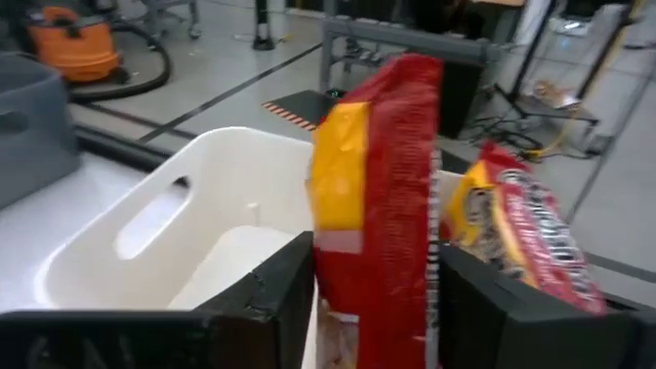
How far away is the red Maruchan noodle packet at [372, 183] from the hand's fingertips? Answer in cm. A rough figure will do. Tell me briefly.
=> I'd put it at 4 cm.
